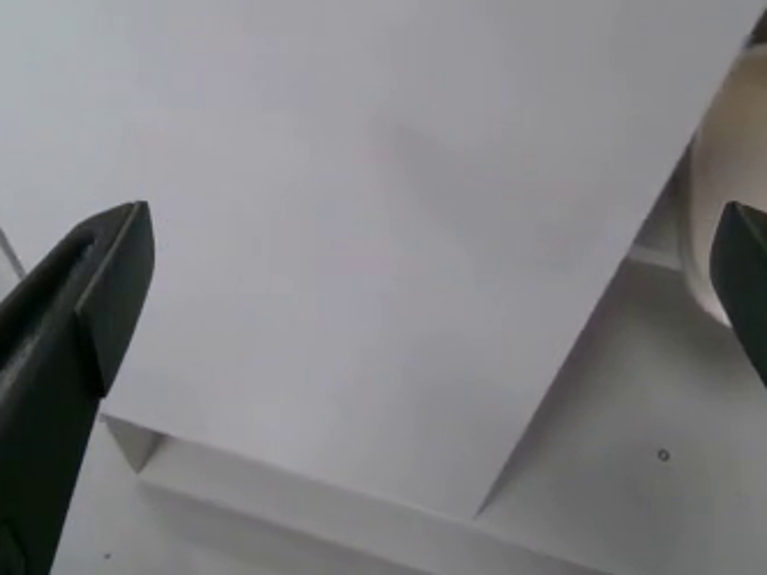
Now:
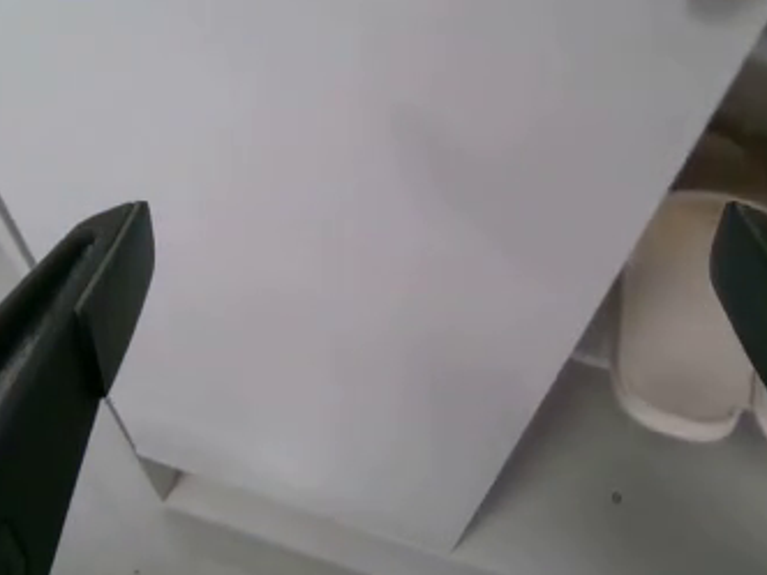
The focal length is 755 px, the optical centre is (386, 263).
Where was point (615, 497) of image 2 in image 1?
[659, 455]
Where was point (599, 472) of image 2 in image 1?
[639, 427]
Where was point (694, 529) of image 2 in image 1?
[753, 490]
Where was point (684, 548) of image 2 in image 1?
[743, 511]
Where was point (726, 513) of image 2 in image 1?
out of view
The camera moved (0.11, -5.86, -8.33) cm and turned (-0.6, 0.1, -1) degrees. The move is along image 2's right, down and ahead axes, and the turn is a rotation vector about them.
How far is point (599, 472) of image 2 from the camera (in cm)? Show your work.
In image 1: (639, 427)
Lens distortion: small
With the camera's turn undone = (639, 427) rotated by (0.6, -0.1, 1) degrees = (634, 423)
Shift in y = 423 - 472 = -49 px
Pixels from centre = 423 - 263 = 160 px
Depth = (focal length * move down - pixels from centre * move ahead) / shift = (755 * (-5.86) - 160 * (-8.33)) / (-49) = (-4424.3 - (-1332.8)) / (-49) = -3091.5 / (-49) = 63.1 cm
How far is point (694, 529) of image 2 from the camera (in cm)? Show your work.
In image 1: (753, 490)
Lens distortion: small
With the camera's turn undone = (753, 490) rotated by (0.6, -0.1, 1) degrees = (746, 488)
Shift in x = 746 - 694 = 52 px
Pixels from centre = 746 - 386 = 360 px
Depth = (focal length * move right - pixels from centre * move ahead) / shift = (755 * 0.11 - 360 * (-8.33)) / 52 = (83.05 - (-2998.8)) / 52 = 3081.85 / 52 = 59.3 cm
